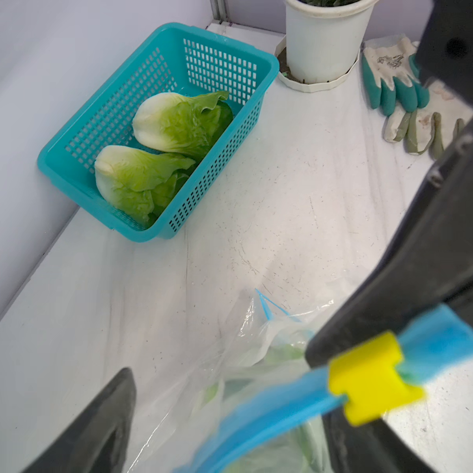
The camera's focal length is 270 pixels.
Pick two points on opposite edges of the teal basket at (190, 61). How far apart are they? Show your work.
Actual size ≈ 35.8 cm
Opposite edges: (92, 215), (222, 36)
Size in the image = √((222 − 92)² + (215 − 36)²) = 221 px
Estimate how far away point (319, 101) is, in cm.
51.2
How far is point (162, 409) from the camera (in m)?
0.366
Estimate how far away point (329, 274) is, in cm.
39.4
